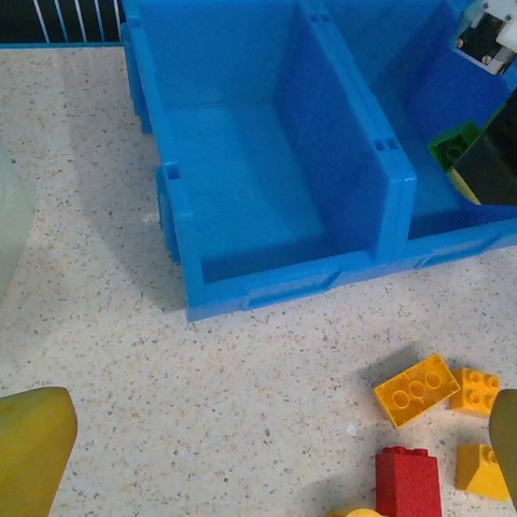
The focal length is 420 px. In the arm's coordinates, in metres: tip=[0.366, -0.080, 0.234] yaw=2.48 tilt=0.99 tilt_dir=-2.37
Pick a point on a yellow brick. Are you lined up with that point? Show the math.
Yellow brick: pixel (417, 389)
Spot straight below the gripper: (211, 461)
Error right in the picture ≈ 0.149 m
Error up in the picture ≈ 0.051 m
Picture right, in the arm's axes = (cos(yaw), sin(yaw)) = (cos(2.48), sin(2.48)) = (-0.789, 0.614)
Picture up, in the arm's axes = (-sin(yaw), cos(yaw)) = (-0.614, -0.789)
Move = error right × picture right + error up × picture up = 0.149 × (-0.789, 0.614) + 0.051 × (-0.614, -0.789) = (-0.149, 0.051) m
Target = tip + move = (0.366, -0.080) + (-0.149, 0.051) = (0.217, -0.029) m
Distance to move = √((-0.149)² + 0.051²) = 0.157 m
Lined up (within 0.02 m)? 0.157 ≥ 0.02, so no
